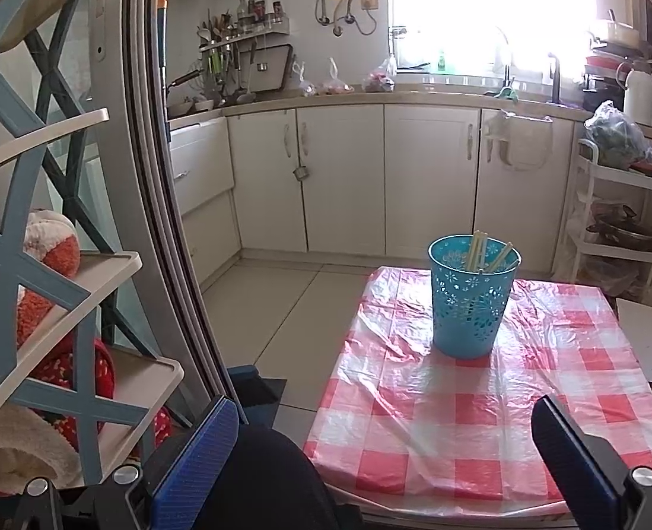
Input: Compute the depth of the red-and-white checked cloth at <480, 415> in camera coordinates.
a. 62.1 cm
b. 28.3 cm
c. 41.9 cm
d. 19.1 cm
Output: c
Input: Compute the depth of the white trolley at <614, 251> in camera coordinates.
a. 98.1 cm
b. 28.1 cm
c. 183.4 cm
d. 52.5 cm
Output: a
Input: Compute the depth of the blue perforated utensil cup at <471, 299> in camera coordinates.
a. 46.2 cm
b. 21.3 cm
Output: a
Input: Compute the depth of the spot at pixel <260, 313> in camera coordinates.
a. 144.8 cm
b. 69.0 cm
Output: a
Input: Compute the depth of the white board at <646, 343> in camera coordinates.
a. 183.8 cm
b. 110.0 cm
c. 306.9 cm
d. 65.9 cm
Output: d
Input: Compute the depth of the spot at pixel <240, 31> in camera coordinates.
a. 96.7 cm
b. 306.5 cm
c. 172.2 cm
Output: c
